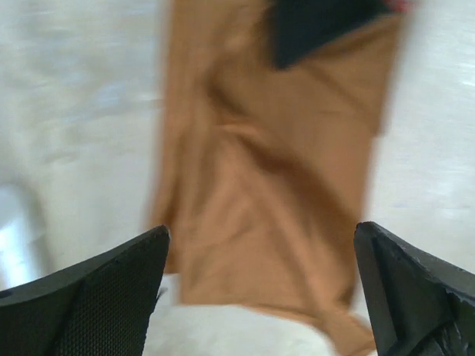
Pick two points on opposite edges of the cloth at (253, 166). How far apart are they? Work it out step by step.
Physical span ≈ 15.5 cm
Endpoints: (160, 158), (365, 176)
Span in pixels = √((365 − 160)² + (176 − 158)²) = 206 px
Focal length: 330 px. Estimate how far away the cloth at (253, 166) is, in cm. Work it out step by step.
Distance = focal length × physical span ÷ span in pixels = 330 × 15.5 ÷ 206 = 24.8 cm
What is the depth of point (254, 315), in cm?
28.4
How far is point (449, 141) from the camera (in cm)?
22.9
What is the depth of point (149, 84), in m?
0.24
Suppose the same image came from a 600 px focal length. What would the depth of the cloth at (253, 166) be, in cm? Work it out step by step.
Distance = focal length × physical span ÷ span in pixels = 600 × 15.5 ÷ 206 = 45.1 cm
